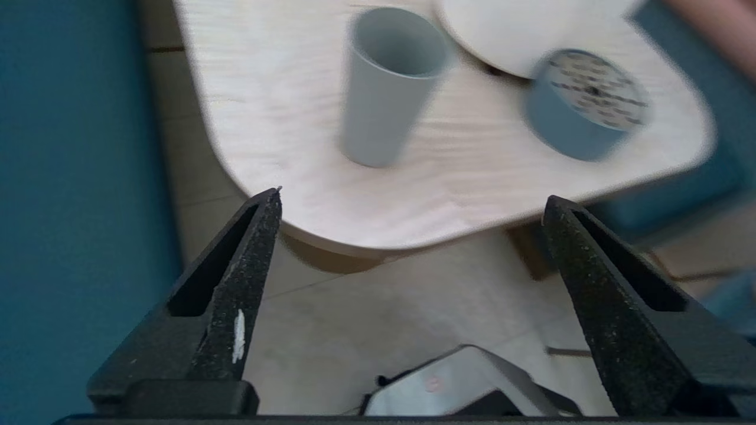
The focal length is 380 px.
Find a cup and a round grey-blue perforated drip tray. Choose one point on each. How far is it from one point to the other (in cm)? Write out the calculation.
Cup: at (400, 52), depth ≈ 30.2 cm
Round grey-blue perforated drip tray: at (586, 105), depth ≈ 39.8 cm
Difference across the image ≈ 20.3 cm
Depth difference = 39.8 − 30.2 = 9.6 cm
Distance = √(difference across the image² + depth difference²) = √(20.3² + 9.6²) = 22.5 cm
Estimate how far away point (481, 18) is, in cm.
41.4
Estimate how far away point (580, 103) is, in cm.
39.6
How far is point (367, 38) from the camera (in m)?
0.286
